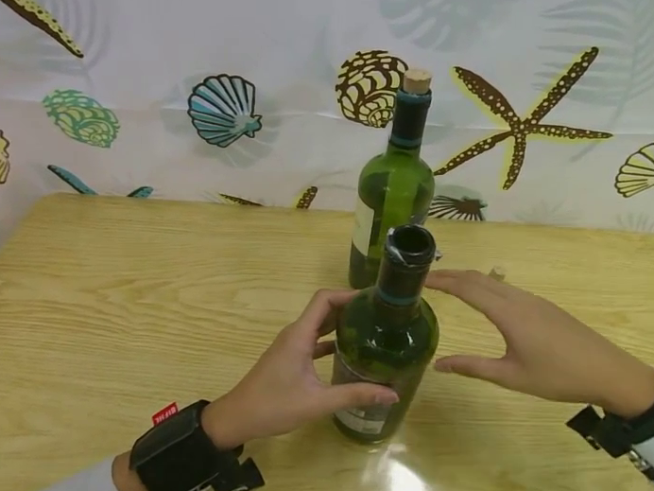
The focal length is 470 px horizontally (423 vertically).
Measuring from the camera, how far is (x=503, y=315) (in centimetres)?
34.3

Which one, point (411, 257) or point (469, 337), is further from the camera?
point (469, 337)

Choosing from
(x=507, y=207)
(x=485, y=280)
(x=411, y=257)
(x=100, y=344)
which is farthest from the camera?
(x=507, y=207)

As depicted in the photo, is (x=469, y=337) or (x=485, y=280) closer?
(x=485, y=280)

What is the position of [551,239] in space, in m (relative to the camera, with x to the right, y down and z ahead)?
(0.323, -0.010, 0.672)

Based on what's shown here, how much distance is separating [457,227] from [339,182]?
7.43 inches

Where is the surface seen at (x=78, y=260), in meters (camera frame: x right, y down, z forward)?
(-0.317, 0.020, 0.619)

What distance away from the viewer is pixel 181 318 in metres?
0.563

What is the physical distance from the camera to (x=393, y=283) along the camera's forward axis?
0.939 ft

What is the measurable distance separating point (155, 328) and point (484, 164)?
17.49 inches

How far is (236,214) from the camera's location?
0.682 metres

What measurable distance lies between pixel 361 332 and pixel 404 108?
19.8cm

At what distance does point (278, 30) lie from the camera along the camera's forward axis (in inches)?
18.12

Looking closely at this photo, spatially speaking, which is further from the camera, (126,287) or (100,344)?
(126,287)

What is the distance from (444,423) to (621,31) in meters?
0.453

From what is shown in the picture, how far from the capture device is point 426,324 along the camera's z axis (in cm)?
34.2

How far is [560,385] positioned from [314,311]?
0.178m

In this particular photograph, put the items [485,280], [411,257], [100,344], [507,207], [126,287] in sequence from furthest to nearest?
[507,207], [126,287], [100,344], [485,280], [411,257]

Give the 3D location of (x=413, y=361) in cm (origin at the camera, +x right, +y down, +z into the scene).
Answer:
(6.3, 9.2, 34.5)

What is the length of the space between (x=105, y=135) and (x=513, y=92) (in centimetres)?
49.0

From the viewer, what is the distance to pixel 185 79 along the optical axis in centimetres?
51.7

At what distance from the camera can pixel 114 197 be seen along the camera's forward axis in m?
0.701

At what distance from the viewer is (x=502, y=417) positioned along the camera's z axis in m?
0.482
